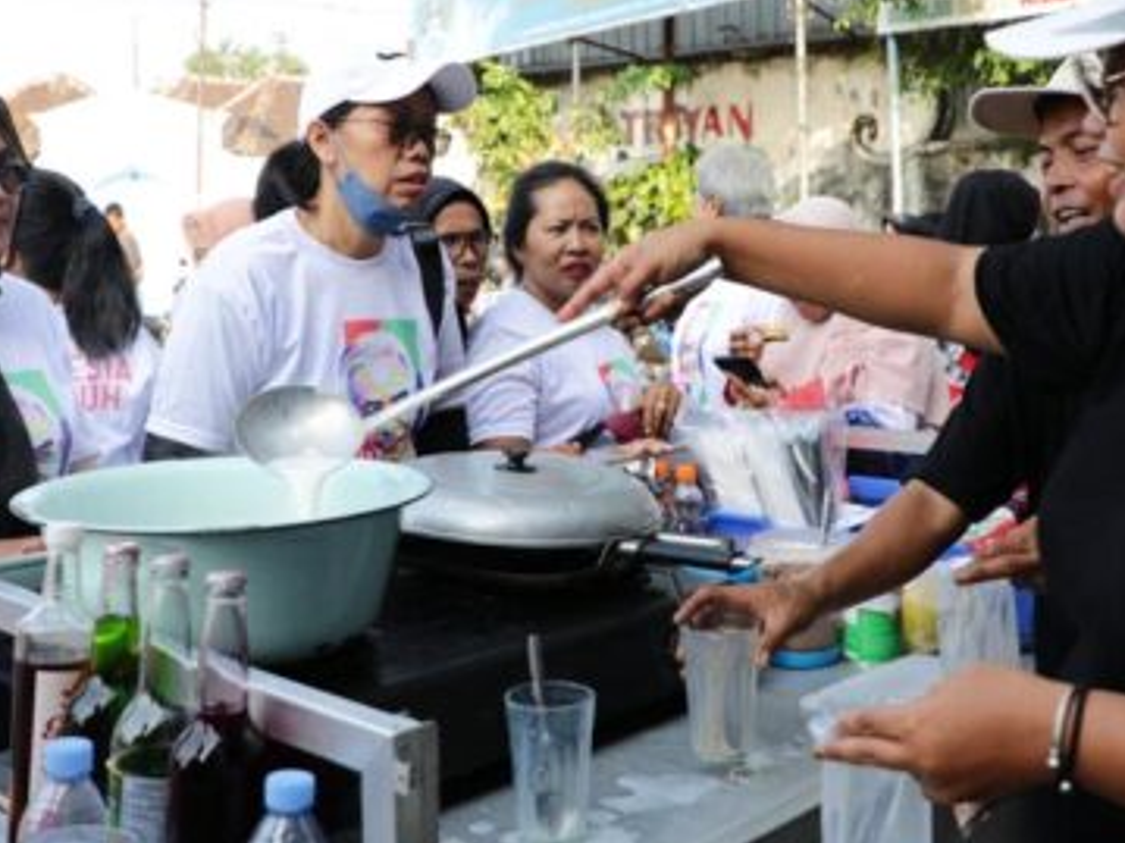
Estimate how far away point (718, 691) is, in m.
1.67
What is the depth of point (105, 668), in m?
1.30
